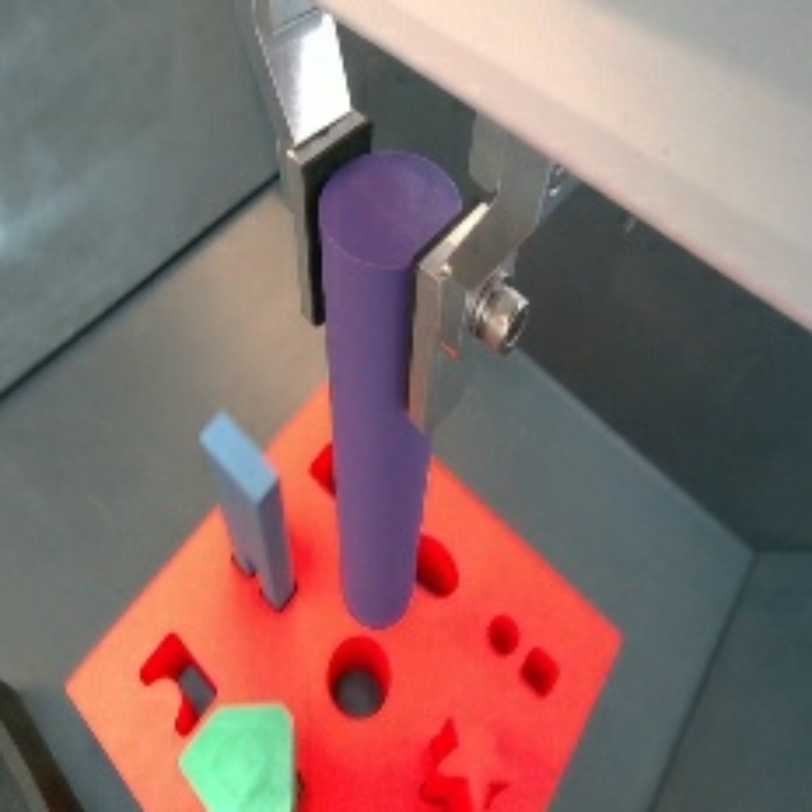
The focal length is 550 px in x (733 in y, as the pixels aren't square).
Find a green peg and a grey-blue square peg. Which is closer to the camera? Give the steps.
Green peg: at (243, 775), depth ≈ 19.6 cm
Grey-blue square peg: at (253, 509), depth ≈ 25.0 cm
Comparison: 19.6 < 25.0
Answer: green peg
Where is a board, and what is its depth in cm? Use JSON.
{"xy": [568, 719], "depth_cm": 30.6}
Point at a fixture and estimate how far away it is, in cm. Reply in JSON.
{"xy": [12, 810], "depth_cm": 31.6}
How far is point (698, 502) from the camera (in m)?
0.423
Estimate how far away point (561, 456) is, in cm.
43.8
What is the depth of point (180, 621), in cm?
32.2
